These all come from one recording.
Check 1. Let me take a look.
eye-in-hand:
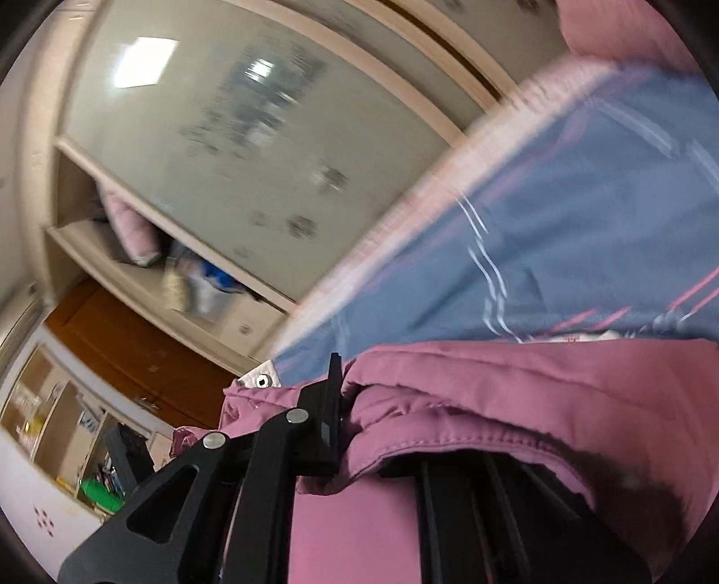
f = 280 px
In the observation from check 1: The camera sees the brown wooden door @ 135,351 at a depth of 1.537 metres.
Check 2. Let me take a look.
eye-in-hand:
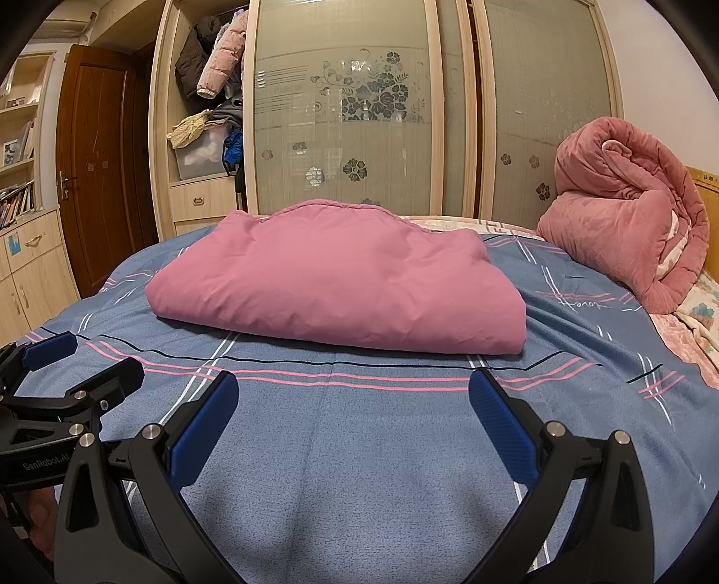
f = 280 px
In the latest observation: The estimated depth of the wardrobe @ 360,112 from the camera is 0.921 metres.
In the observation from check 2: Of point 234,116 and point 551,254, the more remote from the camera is point 234,116.
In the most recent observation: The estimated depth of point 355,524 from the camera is 0.138 metres.
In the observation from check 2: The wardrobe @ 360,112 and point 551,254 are 0.851 metres apart.
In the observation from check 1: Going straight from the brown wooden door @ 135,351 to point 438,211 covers 2.151 metres.
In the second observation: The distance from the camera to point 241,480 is 0.160 metres.
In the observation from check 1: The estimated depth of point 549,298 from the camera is 0.207 metres.
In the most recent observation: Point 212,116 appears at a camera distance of 1.004 metres.
